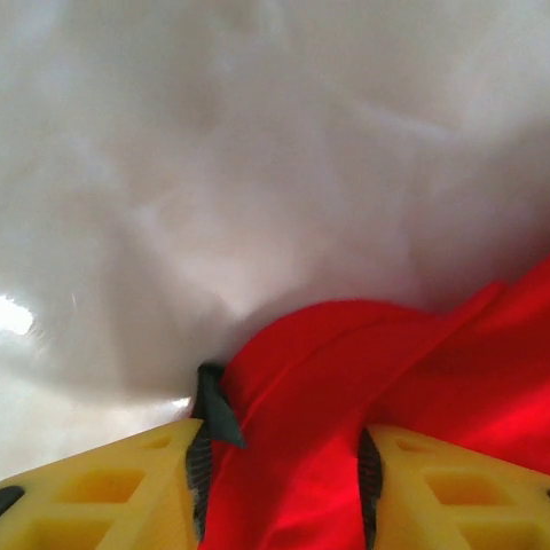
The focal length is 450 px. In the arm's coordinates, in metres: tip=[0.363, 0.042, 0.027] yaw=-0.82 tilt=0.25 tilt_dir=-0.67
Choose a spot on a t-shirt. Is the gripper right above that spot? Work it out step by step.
T-shirt: at (300, 458)
Going straight down, the gripper lands at: (285, 443)
Offset right in the picture: about 0.001 m
Offset up in the picture: about 0.005 m, after correcting for the viewing angle (in raw pixels, the point is below the landing spot)
Picture right, in the arm's axes = (cos(yaw), sin(yaw)) = (cos(-0.82), sin(-0.82)) = (0.682, -0.731)
Picture up, in the arm's axes = (-sin(yaw), cos(yaw)) = (0.731, 0.682)
Move = offset right * picture right + offset up * picture up = 0.001 * (0.682, -0.731) + 0.005 * (0.731, 0.682) = (0.004, 0.003) m
New position = tip + move = (0.363, 0.042) + (0.004, 0.003) = (0.367, 0.045) m
Length of the move = sqrt(0.004^2 + 0.003^2) = 0.005 m
Lined up (within 0.02 m)? 0.005 < 0.02, so yes
